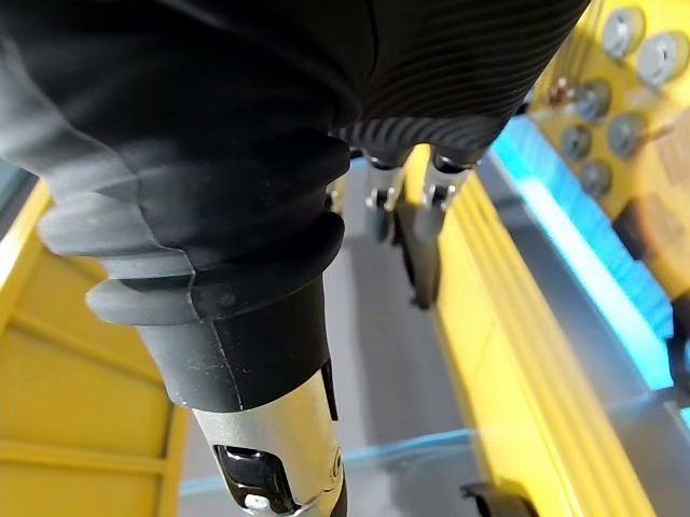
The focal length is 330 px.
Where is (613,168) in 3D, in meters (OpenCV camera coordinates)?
(0.571, -0.211, 0.670)

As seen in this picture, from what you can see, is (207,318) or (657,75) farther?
(657,75)

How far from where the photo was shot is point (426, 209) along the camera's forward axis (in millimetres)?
175

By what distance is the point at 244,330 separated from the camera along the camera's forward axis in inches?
2.79

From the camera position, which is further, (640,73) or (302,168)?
(640,73)

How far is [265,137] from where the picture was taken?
57 mm

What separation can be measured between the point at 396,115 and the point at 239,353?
0.241 feet

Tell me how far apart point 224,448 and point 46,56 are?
90mm

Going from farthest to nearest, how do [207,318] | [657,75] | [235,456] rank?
[657,75], [235,456], [207,318]

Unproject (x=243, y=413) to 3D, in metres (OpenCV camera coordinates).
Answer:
(-0.024, 0.036, 0.083)

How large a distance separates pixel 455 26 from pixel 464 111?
0.029m

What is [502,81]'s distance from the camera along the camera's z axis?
81 mm

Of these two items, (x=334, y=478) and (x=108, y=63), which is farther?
(x=334, y=478)

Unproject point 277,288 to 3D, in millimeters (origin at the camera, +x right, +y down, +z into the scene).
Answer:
(-12, 3, 64)

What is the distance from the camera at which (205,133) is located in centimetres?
5.1

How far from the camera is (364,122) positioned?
9.3cm

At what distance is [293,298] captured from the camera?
0.073m

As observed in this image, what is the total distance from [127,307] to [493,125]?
107 mm

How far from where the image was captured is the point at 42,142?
0.050 metres

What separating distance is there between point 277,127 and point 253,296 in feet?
0.103

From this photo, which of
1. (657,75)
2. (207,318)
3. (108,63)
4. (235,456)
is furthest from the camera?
(657,75)

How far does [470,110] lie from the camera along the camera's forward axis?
89 mm

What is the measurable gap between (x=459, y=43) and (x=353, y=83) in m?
0.024
